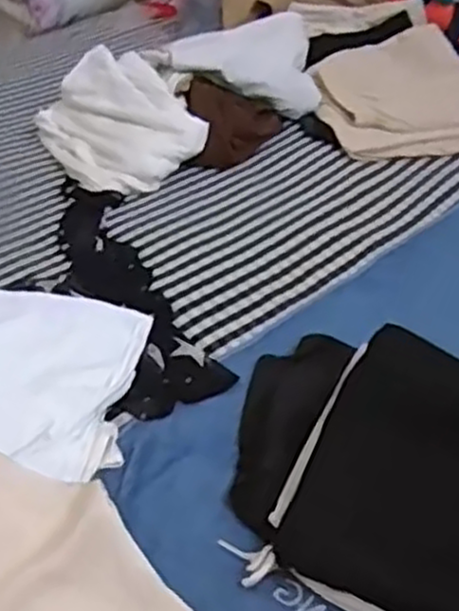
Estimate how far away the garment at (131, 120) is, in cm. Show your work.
Edges: (65, 75), (164, 179)
True span ~ 25.5 cm
Span in the image = sqrt((164 - 65)**2 + (179 - 75)**2) = 144 px
Focal length ~ 750 px
Distance = focal length * true span / span in the image = 750 * 25.5 / 144 = 132.8 cm
